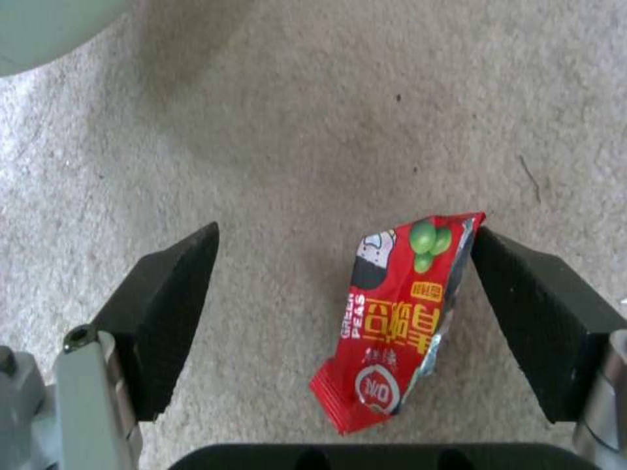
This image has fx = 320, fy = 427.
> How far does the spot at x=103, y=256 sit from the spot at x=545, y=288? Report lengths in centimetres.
20.1 cm
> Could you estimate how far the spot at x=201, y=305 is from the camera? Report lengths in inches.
4.5 in
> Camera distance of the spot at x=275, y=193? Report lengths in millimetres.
161 mm
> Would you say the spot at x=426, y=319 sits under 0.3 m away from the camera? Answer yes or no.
Yes
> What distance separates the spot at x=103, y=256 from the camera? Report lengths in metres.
0.176 m
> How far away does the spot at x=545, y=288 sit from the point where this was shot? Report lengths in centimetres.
8.6 cm
